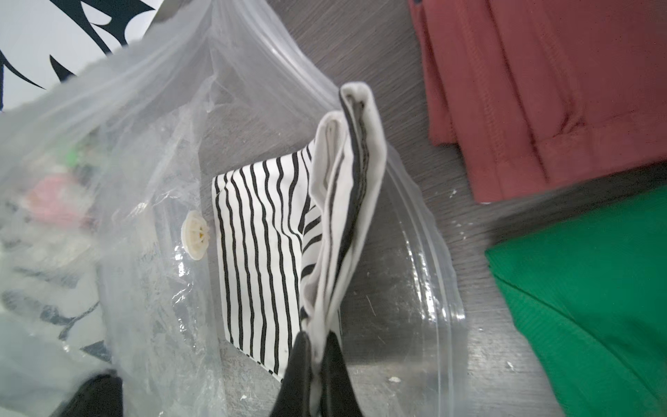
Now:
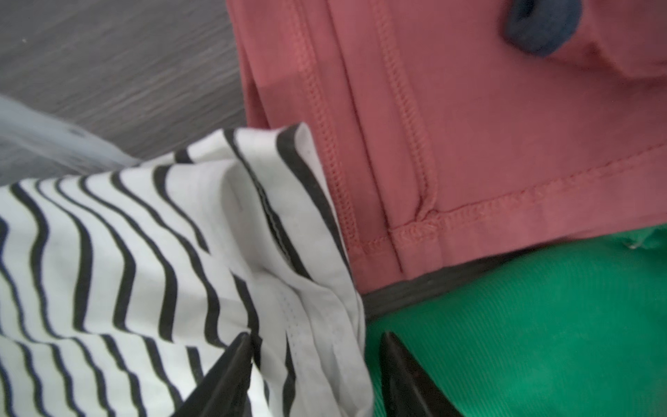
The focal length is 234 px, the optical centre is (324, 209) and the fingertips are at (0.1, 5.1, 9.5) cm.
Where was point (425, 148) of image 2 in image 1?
[571, 76]
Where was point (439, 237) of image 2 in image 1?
[587, 145]
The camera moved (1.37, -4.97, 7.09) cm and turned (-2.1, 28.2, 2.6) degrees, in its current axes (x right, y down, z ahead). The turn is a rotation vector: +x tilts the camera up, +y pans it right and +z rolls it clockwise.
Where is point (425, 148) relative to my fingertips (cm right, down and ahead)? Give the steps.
In image 1: (571, 76)
Lens distortion: small, but non-square pixels can throw off triangulation
Depth by eye: about 8.5 cm
Right of the camera = (x - centre x) * depth / focal length = (425 - 324) * 8.5 / 234 = 3.7 cm
Down from the camera = (y - centre y) * depth / focal length = (148 - 209) * 8.5 / 234 = -2.2 cm
Offset = (right, down, depth) - fingertips = (3.7, -2.2, 8.5) - (0.1, 5.1, 9.5) = (3.6, -7.3, -1.0) cm
Would the fingertips close on that exact spot? no
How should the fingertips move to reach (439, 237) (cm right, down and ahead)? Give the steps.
In image 1: (587, 145)
Lens distortion: small, but non-square pixels can throw off triangulation
Depth by eye: about 9.2 cm
Right of the camera = (x - centre x) * depth / focal length = (439 - 324) * 9.2 / 234 = 4.5 cm
Down from the camera = (y - centre y) * depth / focal length = (237 - 209) * 9.2 / 234 = 1.1 cm
Offset = (right, down, depth) - fingertips = (4.5, 1.1, 9.2) - (0.1, 5.1, 9.5) = (4.4, -4.0, -0.3) cm
Would the fingertips close on that exact spot? no
